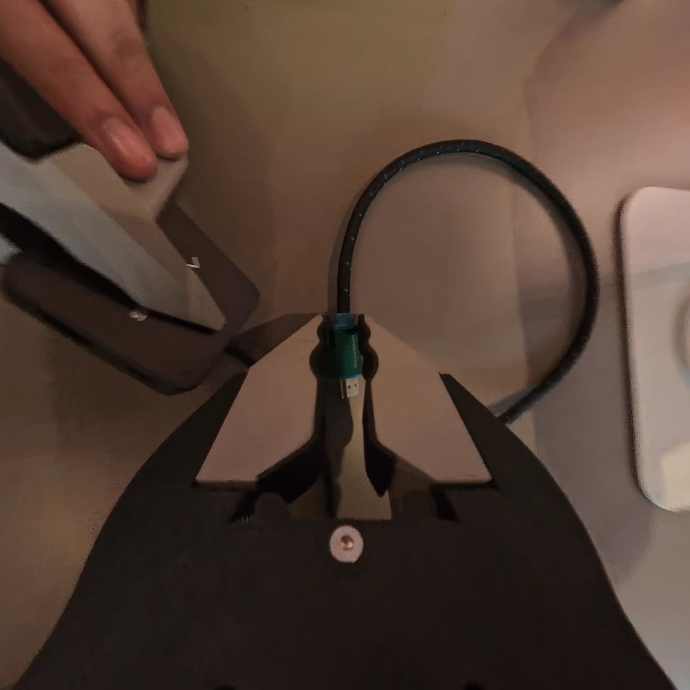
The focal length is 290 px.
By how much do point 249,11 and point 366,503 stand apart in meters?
0.271

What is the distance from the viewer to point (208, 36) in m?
0.150

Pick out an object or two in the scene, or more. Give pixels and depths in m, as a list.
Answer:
- switch (123, 328): 0.094 m
- green HDMI plug (341, 351): 0.139 m
- grey table (429, 93): 0.176 m

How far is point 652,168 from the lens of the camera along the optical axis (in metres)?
0.214

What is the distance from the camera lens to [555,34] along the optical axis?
0.200m

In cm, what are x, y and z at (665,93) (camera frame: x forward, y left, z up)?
(22.1, -24.4, 19.2)

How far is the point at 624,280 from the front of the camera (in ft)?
0.665

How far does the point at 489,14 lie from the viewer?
0.189 metres

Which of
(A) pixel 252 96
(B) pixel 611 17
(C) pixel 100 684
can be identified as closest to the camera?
(C) pixel 100 684

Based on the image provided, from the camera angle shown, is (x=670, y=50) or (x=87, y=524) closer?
(x=87, y=524)

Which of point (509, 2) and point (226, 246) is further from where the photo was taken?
point (509, 2)

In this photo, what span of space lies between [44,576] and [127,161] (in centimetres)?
16.8

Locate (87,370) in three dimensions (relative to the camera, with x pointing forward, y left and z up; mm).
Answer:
(130, 116, -11)

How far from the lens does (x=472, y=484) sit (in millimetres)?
64

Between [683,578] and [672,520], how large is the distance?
0.136ft

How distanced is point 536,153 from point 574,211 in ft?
0.151

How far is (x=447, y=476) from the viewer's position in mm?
65

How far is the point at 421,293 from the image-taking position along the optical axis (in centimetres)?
16.9
